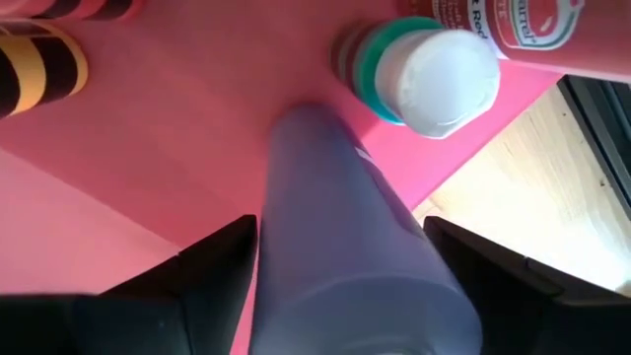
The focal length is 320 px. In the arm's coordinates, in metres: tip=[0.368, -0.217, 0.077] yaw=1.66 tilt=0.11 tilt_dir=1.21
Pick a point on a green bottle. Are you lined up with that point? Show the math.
Green bottle: at (424, 73)
Where the gripper would land: (317, 147)
Offset right in the picture ≈ 0.016 m
Offset up in the picture ≈ 0.052 m
Picture right, in the arm's axes = (cos(yaw), sin(yaw)) = (cos(1.66), sin(1.66)) = (-0.089, 0.996)
Picture up, in the arm's axes = (-sin(yaw), cos(yaw)) = (-0.996, -0.089)
Move = offset right × picture right + offset up × picture up = 0.016 × (-0.089, 0.996) + 0.052 × (-0.996, -0.089) = (-0.053, 0.011) m
New position = tip + move = (0.368, -0.217) + (-0.053, 0.011) = (0.315, -0.206) m
Length of the move = √((-0.053)² + 0.011²) = 0.054 m
Lined up (within 0.02 m)? 0.054 ≥ 0.02, so no
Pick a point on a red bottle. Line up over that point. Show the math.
Red bottle: at (513, 29)
Where the gripper would land: (317, 147)
Offset right in the picture ≈ 0.044 m
Offset up in the picture ≈ 0.062 m
Picture right, in the arm's axes = (cos(yaw), sin(yaw)) = (cos(1.66), sin(1.66)) = (-0.089, 0.996)
Picture up, in the arm's axes = (-sin(yaw), cos(yaw)) = (-0.996, -0.089)
Move = offset right × picture right + offset up × picture up = 0.044 × (-0.089, 0.996) + 0.062 × (-0.996, -0.089) = (-0.066, 0.038) m
New position = tip + move = (0.368, -0.217) + (-0.066, 0.038) = (0.302, -0.179) m
Length of the move = √((-0.066)² + 0.038²) = 0.076 m
Lined up before the move (within 0.02 m)? 0.076 ≥ 0.02, so no
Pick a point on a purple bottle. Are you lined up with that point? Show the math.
Purple bottle: at (344, 246)
Where the gripper would land: (317, 147)
Offset right in the picture ≈ -0.008 m (as if seen from straight overhead; perspective puts the point's pixel right of the landing spot)
Offset up in the picture ≈ 0.021 m (as if seen from straight overhead; perspective puts the point's pixel below the landing spot)
Picture right, in the arm's axes = (cos(yaw), sin(yaw)) = (cos(1.66), sin(1.66)) = (-0.089, 0.996)
Picture up, in the arm's axes = (-sin(yaw), cos(yaw)) = (-0.996, -0.089)
Move = offset right × picture right + offset up × picture up = -0.008 × (-0.089, 0.996) + 0.021 × (-0.996, -0.089) = (-0.020, -0.010) m
New position = tip + move = (0.368, -0.217) + (-0.020, -0.010) = (0.348, -0.227) m
Length of the move = √((-0.020)² + (-0.010)²) = 0.022 m
Lined up (within 0.02 m)? 0.022 ≥ 0.02, so no
